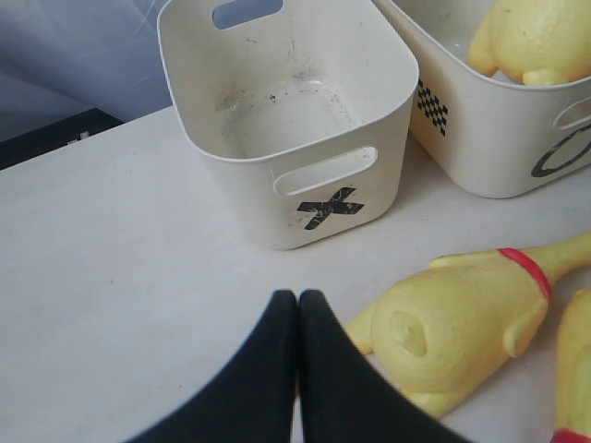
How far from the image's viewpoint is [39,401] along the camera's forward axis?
36.8cm

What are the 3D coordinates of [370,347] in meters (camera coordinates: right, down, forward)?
(0.057, 0.109, 0.342)

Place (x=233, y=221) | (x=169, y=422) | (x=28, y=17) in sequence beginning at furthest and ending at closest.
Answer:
(x=28, y=17) → (x=233, y=221) → (x=169, y=422)

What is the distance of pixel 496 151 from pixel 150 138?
14.61 inches

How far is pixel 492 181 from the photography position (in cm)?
39.8

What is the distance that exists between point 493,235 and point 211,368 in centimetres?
26.4

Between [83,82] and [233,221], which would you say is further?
[83,82]

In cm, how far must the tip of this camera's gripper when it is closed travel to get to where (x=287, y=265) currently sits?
29.2

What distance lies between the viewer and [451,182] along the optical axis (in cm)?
44.0

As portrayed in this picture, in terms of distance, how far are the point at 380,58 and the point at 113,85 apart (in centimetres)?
48.0

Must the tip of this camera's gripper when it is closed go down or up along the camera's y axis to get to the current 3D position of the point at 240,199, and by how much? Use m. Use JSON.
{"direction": "up", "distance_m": 0.034}

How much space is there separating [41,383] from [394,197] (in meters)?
0.340

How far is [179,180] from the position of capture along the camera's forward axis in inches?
19.24

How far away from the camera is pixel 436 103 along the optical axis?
396mm

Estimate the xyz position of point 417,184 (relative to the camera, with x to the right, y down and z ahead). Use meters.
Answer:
(0.120, -0.017, 0.444)

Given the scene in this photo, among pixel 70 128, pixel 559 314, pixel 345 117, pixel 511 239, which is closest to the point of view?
pixel 559 314

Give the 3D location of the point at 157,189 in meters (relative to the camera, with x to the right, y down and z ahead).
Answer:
(-0.146, -0.013, 0.485)

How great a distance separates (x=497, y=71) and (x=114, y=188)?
15.65 inches

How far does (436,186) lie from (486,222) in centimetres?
5.7

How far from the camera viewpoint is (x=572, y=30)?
309 mm

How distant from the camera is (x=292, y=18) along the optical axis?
0.487 m

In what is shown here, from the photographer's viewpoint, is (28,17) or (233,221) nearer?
(233,221)

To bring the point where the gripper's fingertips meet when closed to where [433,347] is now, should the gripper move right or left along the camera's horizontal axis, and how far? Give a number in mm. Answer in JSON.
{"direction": "right", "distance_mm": 85}

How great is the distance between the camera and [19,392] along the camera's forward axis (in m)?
0.375

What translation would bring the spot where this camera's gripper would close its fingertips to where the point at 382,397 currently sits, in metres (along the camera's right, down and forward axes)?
(0.012, -0.002, -0.048)

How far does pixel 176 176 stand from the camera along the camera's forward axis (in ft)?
1.616

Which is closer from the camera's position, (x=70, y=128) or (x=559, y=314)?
(x=559, y=314)
